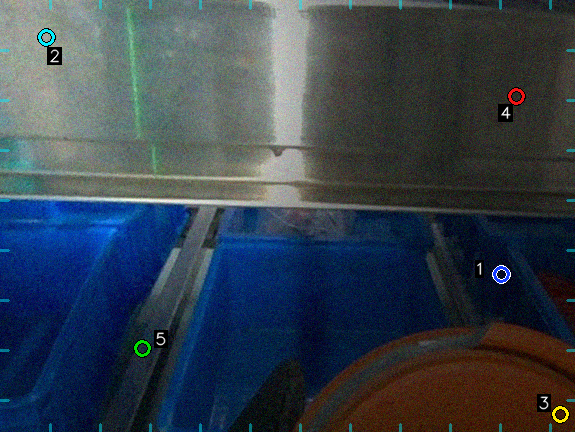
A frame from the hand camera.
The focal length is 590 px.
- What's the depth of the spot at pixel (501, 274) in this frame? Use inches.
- About 38.4 inches
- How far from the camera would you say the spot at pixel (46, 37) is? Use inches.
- About 11.1 inches
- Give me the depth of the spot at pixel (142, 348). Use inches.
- About 36.1 inches
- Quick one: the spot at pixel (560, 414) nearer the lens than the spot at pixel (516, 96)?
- Yes
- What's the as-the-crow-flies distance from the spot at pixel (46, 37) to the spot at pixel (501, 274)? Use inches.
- About 33.6 inches
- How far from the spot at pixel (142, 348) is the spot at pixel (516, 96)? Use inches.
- About 29.9 inches
